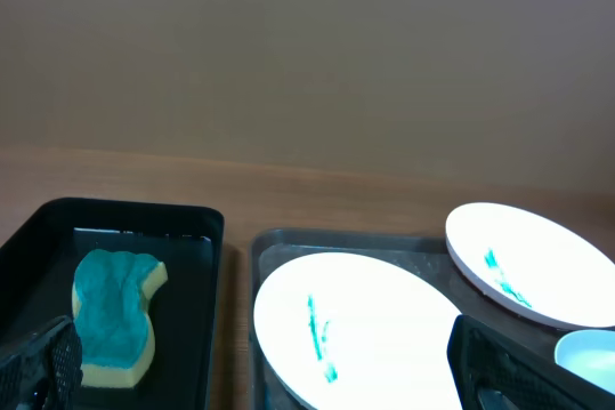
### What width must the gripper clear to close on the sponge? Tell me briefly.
Best guess: 2.4 inches.

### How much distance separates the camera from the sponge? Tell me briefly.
It's roughly 12.1 inches from the lens.

